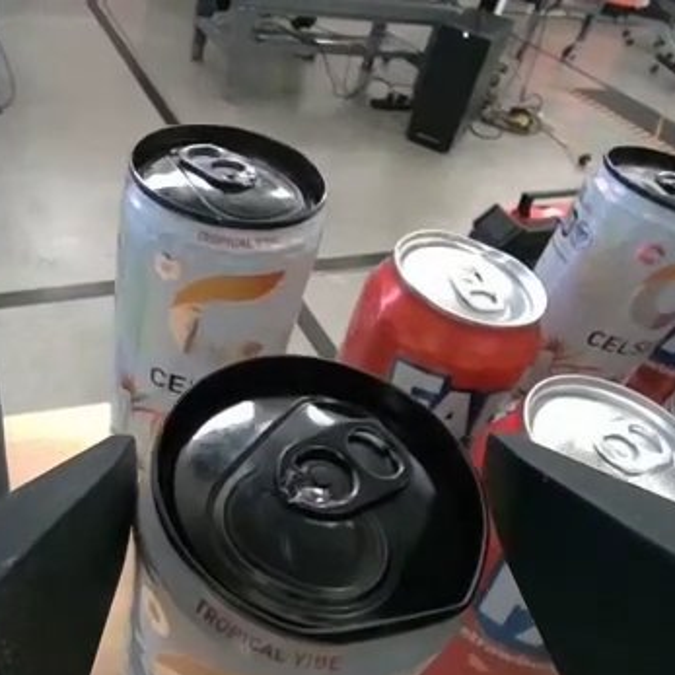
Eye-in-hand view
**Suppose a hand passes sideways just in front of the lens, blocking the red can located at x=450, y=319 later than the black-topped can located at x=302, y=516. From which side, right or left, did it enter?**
left

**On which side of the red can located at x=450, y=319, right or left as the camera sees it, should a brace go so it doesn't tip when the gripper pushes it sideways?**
right

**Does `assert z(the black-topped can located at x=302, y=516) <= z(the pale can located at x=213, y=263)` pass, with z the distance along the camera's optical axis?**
yes

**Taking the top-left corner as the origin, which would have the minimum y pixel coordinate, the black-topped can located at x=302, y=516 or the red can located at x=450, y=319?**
the red can

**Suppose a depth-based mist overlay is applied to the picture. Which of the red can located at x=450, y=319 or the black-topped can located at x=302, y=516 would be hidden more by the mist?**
the red can

